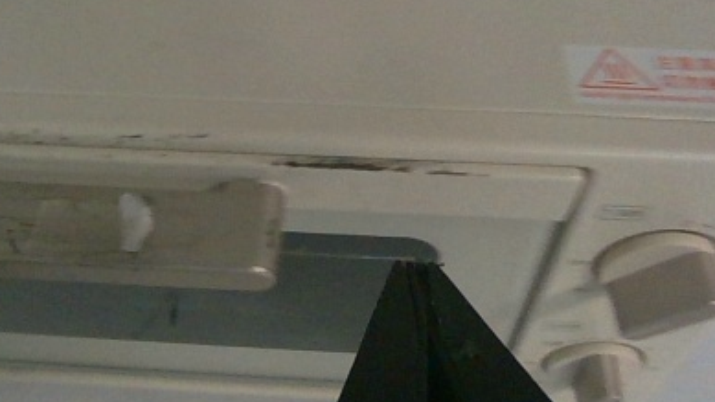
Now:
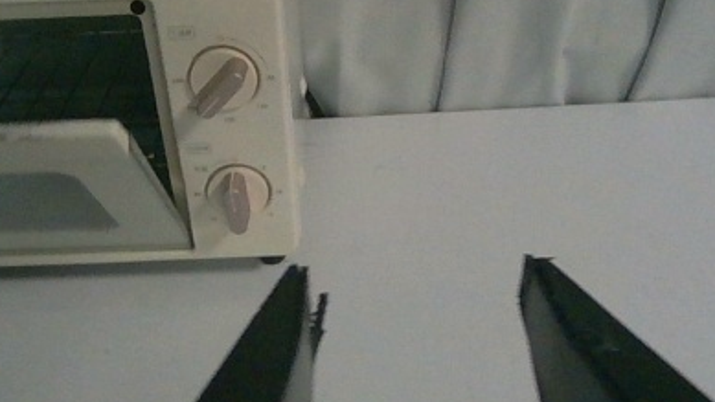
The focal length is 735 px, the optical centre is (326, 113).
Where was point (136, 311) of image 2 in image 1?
out of view
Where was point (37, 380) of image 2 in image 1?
out of view
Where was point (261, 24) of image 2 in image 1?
out of view
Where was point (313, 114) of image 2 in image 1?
hidden
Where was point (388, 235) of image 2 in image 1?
out of view
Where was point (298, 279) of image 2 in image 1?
on the gripper
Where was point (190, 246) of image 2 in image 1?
hidden
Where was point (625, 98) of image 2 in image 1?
out of view
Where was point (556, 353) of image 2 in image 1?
on the gripper
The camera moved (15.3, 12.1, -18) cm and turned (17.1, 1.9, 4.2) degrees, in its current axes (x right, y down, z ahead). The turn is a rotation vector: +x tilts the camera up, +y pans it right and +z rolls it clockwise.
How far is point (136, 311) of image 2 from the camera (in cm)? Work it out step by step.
In image 1: out of view, so can't triangulate
Depth ~ 43.4 cm
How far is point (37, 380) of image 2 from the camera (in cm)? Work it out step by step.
In image 1: out of view, so can't triangulate
Depth ~ 39.6 cm
